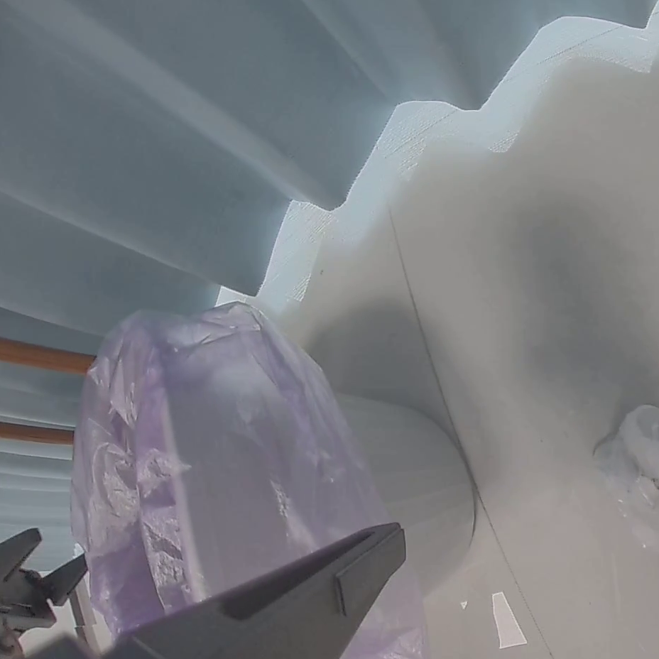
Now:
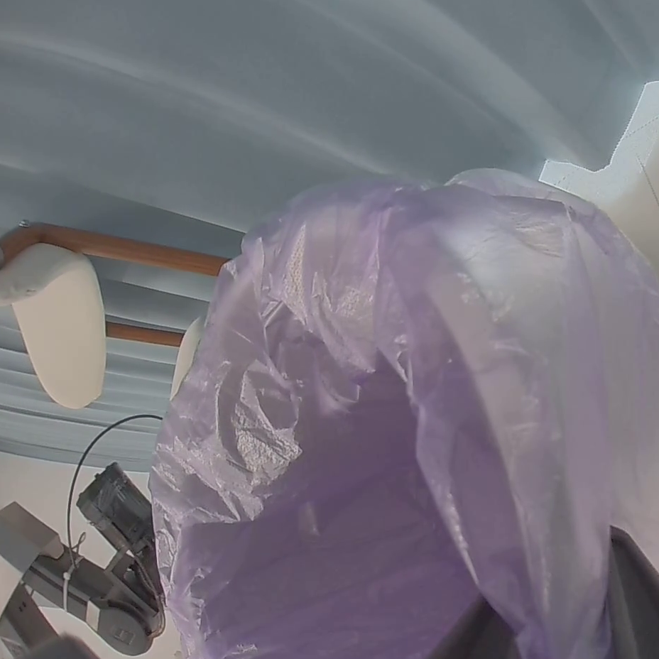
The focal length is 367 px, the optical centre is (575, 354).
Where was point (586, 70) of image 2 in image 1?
[309, 94]
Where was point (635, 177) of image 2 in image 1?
[380, 215]
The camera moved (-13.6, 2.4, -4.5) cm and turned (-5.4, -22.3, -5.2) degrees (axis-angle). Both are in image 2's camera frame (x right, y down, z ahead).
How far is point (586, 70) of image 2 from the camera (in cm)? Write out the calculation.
Same point in image 1: (309, 94)
Lens distortion: too large to triangulate
Depth ≈ 36.2 cm
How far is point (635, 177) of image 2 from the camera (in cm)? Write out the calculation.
Same point in image 1: (380, 215)
Lens distortion: too large to triangulate
Depth ≈ 47.4 cm
